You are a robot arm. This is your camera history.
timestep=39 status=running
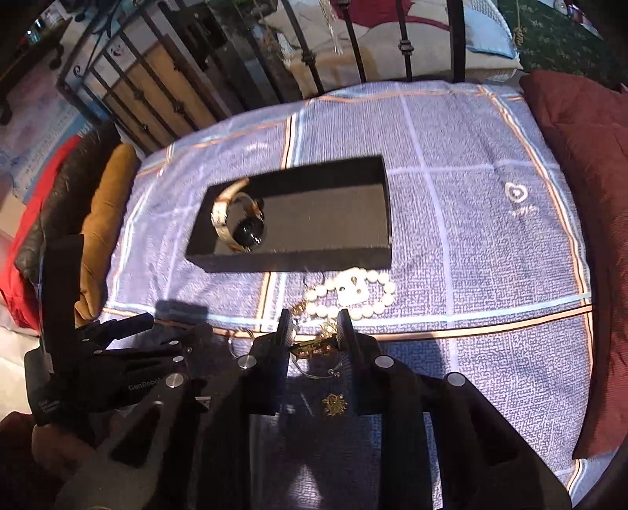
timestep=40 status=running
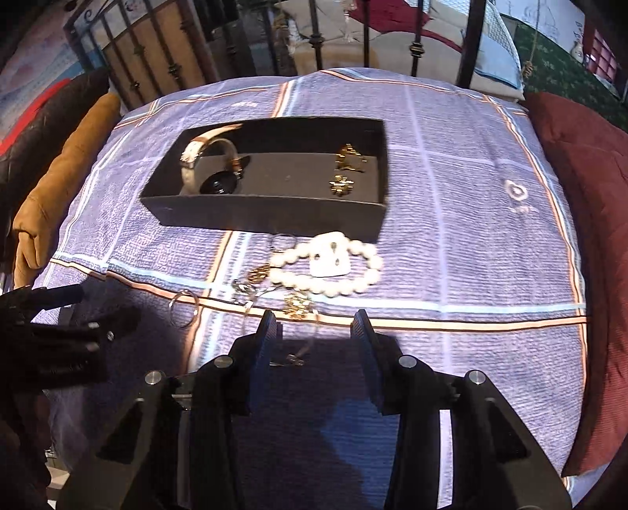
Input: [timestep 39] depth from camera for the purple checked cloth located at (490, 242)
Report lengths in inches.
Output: 6.9
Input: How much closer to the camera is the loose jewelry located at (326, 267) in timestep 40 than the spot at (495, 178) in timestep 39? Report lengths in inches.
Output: 1.2
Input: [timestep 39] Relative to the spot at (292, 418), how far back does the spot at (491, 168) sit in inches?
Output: 1.4
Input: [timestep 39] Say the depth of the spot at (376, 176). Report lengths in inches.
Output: 8.9
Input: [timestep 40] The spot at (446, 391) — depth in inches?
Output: 2.4
